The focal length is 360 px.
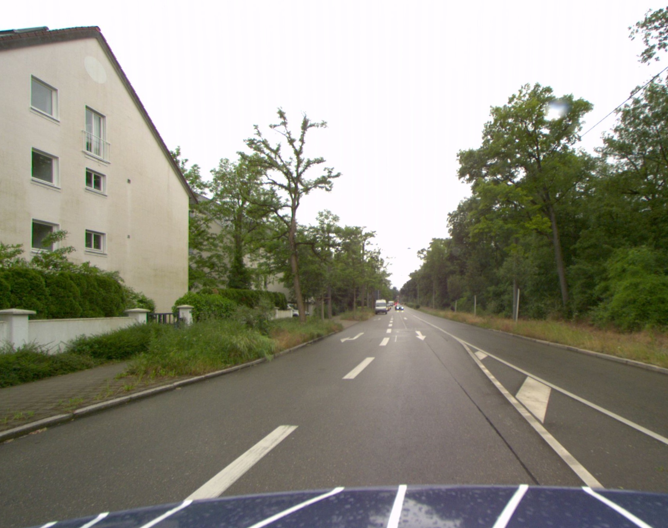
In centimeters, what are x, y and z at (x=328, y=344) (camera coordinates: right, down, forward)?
(-7, 344, 1527)

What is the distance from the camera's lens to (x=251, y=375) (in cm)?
917

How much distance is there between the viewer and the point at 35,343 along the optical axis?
9.92 meters

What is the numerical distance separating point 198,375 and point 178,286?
51.3ft

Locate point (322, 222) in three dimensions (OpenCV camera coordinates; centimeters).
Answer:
(-31, -197, 1862)

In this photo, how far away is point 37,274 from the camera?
35.9 feet

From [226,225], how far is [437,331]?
2116 centimetres

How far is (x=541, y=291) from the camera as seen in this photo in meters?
28.1

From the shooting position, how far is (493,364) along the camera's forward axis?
876cm

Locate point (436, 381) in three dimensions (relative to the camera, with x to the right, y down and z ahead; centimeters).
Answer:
(221, 248, 710)

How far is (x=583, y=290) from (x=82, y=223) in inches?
1055

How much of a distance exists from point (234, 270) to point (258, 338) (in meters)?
18.7

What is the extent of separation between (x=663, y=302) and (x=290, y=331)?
1720 cm

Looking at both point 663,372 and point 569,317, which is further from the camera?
point 569,317

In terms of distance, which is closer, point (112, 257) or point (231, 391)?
point (231, 391)

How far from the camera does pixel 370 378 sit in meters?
7.86

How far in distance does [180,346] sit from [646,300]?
1891 centimetres

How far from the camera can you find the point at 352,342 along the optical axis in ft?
51.3

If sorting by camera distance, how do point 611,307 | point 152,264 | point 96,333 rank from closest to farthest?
point 96,333
point 611,307
point 152,264

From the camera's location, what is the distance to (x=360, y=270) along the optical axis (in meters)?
40.5

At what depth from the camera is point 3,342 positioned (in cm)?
921

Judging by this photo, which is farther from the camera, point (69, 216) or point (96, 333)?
point (69, 216)

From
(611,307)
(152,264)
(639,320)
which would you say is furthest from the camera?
(152,264)
